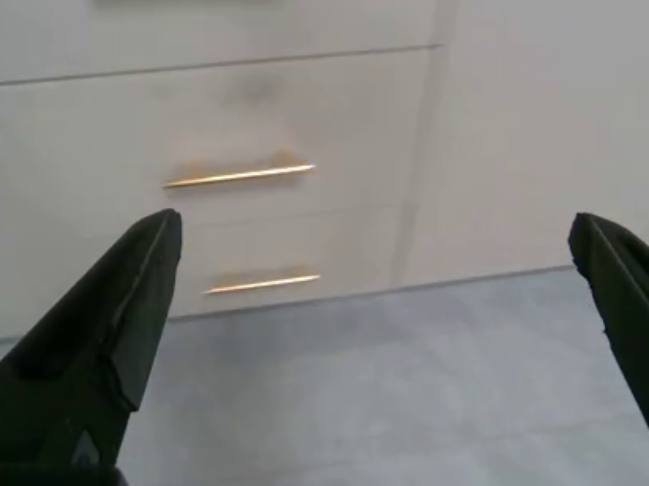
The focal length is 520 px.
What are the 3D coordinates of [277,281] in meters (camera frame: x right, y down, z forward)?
(-0.073, 0.060, 0.806)

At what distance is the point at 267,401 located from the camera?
0.87 meters

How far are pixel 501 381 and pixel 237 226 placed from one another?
54.8 centimetres

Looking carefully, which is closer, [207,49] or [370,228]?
[207,49]

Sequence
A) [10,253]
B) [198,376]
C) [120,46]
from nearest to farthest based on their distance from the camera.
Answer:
[120,46]
[10,253]
[198,376]

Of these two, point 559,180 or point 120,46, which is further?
point 559,180

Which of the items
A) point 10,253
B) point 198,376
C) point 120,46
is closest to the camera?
point 120,46

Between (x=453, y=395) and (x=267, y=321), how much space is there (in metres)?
0.36

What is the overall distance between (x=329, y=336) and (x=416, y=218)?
0.975ft

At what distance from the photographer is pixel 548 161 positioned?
70.3 cm

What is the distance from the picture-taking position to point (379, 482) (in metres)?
0.83

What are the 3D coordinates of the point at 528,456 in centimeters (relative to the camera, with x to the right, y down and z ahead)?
(34.0, 35.7, 84.1)

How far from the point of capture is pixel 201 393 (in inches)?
34.40

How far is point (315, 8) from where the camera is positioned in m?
0.45

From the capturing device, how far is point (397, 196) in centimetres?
70.1

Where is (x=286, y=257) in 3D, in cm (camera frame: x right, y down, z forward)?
(-5.6, 2.2, 77.2)

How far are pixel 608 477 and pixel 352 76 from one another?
0.77m

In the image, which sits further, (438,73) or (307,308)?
(307,308)

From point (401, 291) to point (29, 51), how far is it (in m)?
0.71

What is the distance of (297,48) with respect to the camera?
0.48 m

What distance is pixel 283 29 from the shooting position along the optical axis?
45.9cm

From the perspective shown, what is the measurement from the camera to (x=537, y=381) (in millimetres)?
899

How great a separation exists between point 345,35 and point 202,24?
0.13m
